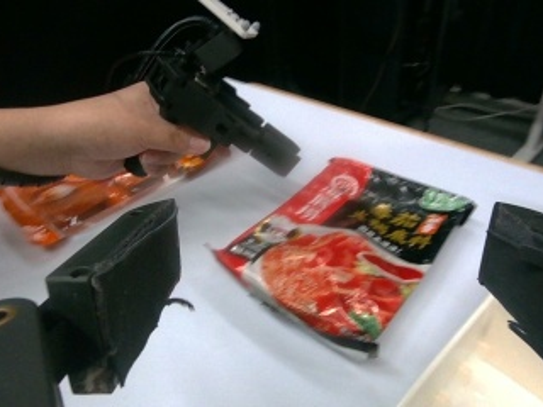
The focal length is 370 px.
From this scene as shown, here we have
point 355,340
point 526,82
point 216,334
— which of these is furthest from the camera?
point 526,82

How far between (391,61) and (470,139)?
1.842ft

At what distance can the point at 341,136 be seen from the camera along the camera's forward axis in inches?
19.84

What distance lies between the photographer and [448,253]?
0.316 metres

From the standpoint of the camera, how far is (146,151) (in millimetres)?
320

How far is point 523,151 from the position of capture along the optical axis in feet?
4.935

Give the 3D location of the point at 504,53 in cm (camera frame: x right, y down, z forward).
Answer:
(122.7, -79.0, 185.4)

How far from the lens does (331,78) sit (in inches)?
61.41

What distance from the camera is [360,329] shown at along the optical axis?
23.3 cm

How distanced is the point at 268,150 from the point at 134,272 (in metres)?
0.252

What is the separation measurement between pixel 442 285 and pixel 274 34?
4.773 feet

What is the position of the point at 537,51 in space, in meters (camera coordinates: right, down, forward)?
(1.326, -0.759, 1.750)

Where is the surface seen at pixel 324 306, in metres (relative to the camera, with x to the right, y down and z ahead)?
(0.036, 0.068, 0.244)

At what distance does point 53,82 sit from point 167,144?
979 millimetres

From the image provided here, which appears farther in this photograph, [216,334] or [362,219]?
[362,219]

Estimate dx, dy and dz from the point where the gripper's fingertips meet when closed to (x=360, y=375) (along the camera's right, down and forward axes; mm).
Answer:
(44, 107, 128)

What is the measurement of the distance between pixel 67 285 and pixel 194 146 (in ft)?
0.859

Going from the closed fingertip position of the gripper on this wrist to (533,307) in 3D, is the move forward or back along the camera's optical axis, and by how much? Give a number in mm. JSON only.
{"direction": "back", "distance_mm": 38}

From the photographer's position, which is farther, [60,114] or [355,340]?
[60,114]

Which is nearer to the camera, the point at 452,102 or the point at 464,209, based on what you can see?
the point at 464,209

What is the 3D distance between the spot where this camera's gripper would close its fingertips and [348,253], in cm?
18.0

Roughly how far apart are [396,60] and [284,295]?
4.978ft

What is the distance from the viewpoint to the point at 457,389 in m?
0.219

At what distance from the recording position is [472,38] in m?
1.922

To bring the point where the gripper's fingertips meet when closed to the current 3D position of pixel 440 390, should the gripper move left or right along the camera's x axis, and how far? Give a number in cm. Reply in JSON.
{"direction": "right", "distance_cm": 8.2}

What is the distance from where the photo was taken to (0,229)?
15.86 inches

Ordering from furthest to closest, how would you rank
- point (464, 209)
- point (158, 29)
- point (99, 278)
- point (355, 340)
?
point (158, 29) → point (464, 209) → point (355, 340) → point (99, 278)
